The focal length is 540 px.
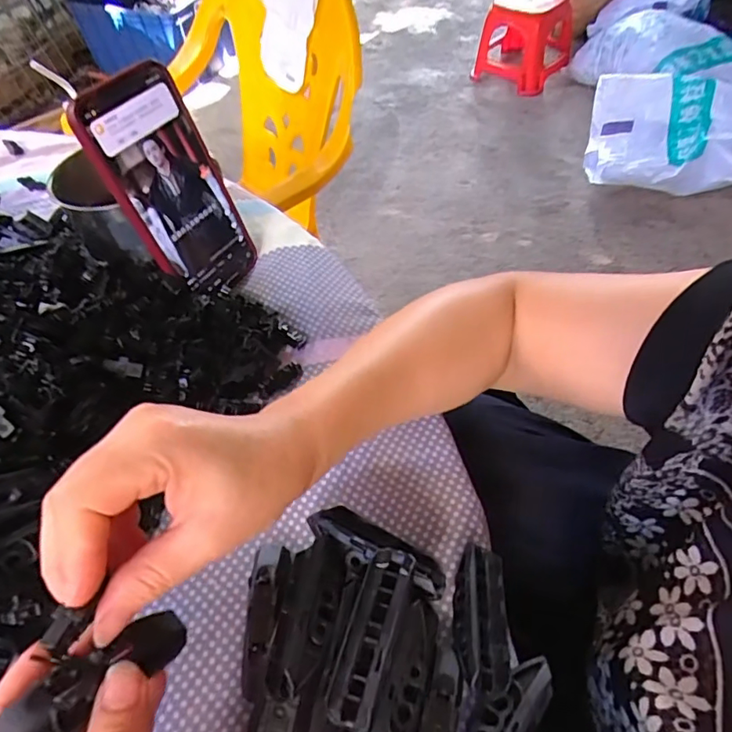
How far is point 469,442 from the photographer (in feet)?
1.34

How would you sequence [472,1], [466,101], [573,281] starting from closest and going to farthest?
[573,281]
[466,101]
[472,1]

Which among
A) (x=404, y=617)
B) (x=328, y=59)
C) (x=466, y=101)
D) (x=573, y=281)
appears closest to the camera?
(x=404, y=617)

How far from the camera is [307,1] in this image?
0.68m

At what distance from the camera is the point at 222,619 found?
287mm

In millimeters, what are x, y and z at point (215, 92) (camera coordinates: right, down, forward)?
(-445, -806, 1582)

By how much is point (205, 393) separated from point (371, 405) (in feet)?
0.43

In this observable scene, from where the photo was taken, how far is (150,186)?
0.35 m

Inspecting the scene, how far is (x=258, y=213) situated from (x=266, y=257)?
0.06 m

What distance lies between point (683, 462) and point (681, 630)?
0.09 meters

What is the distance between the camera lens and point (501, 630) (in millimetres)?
265

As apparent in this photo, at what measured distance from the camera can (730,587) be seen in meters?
0.27

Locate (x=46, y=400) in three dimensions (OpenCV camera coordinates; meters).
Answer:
(-0.187, 0.020, 0.314)

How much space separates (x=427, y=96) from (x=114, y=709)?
195.9cm

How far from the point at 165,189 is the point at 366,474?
0.768 feet

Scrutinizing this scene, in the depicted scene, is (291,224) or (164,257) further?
(291,224)

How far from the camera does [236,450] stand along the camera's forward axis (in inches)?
8.75

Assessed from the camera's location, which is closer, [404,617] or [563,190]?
[404,617]

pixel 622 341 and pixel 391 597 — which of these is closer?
pixel 391 597

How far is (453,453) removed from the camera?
1.119 ft

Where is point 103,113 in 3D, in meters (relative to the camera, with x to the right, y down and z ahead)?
(-0.156, -0.151, 0.320)

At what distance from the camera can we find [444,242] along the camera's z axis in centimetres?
157.2

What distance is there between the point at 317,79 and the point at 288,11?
0.327 ft
